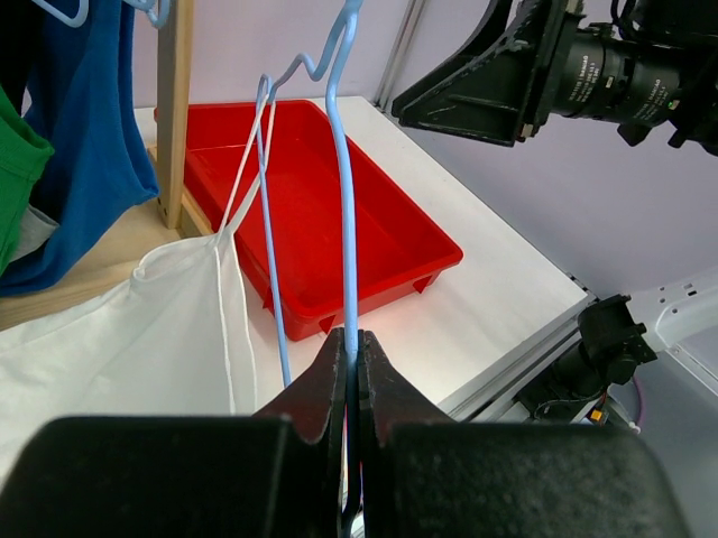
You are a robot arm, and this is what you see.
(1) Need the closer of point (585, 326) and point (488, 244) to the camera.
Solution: It looks like point (585, 326) is nearer.
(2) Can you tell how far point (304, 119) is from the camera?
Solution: About 81.9 centimeters.
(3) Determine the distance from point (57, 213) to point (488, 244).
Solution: approx 66.7 centimeters
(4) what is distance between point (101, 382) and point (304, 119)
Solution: Close to 59.6 centimeters.
